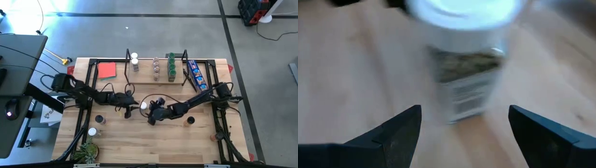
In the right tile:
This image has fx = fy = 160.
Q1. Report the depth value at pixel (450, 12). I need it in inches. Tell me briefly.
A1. Pixel (450, 12) has a depth from the camera of 3.0 in.

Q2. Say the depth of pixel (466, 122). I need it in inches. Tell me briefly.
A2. Measured from the camera, pixel (466, 122) is 5.8 in away.

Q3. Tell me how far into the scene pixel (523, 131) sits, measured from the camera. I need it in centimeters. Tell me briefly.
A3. The distance from the camera to pixel (523, 131) is 8.6 cm.

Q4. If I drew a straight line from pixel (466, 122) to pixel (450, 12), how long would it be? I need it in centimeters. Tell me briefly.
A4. In the real scene, pixel (466, 122) and pixel (450, 12) are separated by 10.2 cm, point to point.

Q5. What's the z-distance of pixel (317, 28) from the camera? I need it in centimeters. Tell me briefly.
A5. The camera sees pixel (317, 28) at a depth of 23.5 cm.

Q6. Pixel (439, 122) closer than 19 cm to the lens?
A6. Yes

